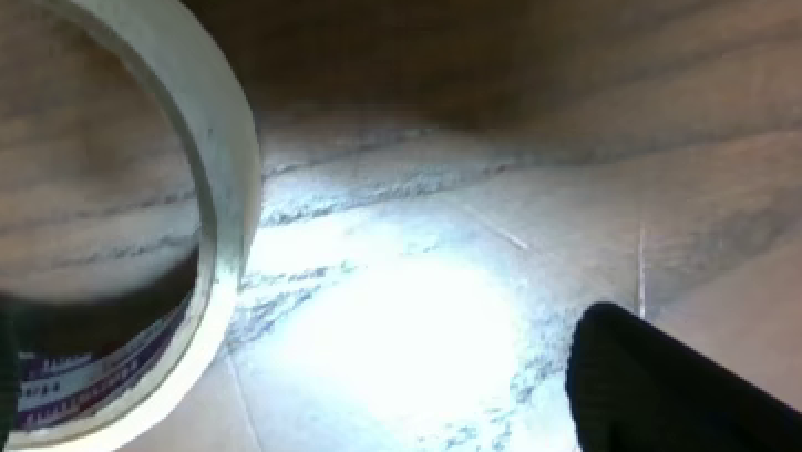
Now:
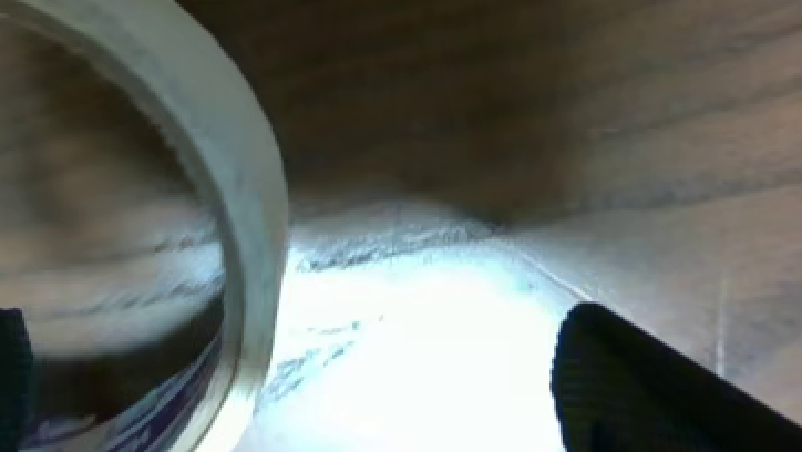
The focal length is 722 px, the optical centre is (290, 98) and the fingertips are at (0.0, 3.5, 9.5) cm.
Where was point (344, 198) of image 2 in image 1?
[310, 157]
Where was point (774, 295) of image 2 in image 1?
[686, 243]
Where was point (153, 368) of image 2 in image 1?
[141, 312]
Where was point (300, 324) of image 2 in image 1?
[272, 271]
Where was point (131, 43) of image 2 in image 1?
[124, 13]
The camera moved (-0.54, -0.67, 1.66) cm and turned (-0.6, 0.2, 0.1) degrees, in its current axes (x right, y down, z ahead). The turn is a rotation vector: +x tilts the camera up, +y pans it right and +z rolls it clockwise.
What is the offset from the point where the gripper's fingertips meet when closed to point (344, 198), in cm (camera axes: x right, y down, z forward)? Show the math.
Same point in image 1: (310, 157)
Lens distortion: small
Corrected for the turn = (310, 157) rotated by (0.6, -0.2, -0.1) degrees = (308, 149)
Shift in y = 149 − 198 = -49 px
Pixels from centre = 149 − 98 = 51 px
Depth = (focal length × move down − pixels from centre × move ahead) ÷ shift = (722 × (-0.67) − 51 × 1.66) ÷ (-49) = (-483.74 − 84.66) ÷ (-49) = -568.4 ÷ (-49) = 11.6 cm
Right of the camera = (x − centre x) × depth ÷ focal length = (344 − 290) × 11.6 ÷ 722 = 0.9 cm
Down from the camera = (y − centre y) × depth ÷ focal length = (198 − 98) × 11.6 ÷ 722 = 1.6 cm
From the fingertips = (right, down, depth) − fingertips = (0.9, 1.6, 11.6) − (0.0, 3.5, 9.5) = (0.9, -1.9, 2.1) cm
Between the fingers? no
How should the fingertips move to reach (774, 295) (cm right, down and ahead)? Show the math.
Same point in image 1: (686, 243)
Lens distortion: small
Corrected for the turn = (686, 243) rotated by (0.6, -0.2, -0.1) degrees = (682, 234)
Shift in x = 682 − 774 = -92 px
Pixels from centre = 682 − 290 = 392 px
Depth = (focal length × move right − pixels from centre × move ahead) ÷ shift = (722 × (-0.54) − 392 × 1.66) ÷ (-92) = (-389.88 − 650.72) ÷ (-92) = -1040.6 ÷ (-92) = 11.3 cm
Right of the camera = (x − centre x) × depth ÷ focal length = (774 − 290) × 11.3 ÷ 722 = 7.6 cm
Down from the camera = (y − centre y) × depth ÷ focal length = (295 − 98) × 11.3 ÷ 722 = 3.1 cm
From the fingertips = (right, down, depth) − fingertips = (7.6, 3.1, 11.3) − (0.0, 3.5, 9.5) = (7.6, -0.4, 1.8) cm
Between the fingers? no
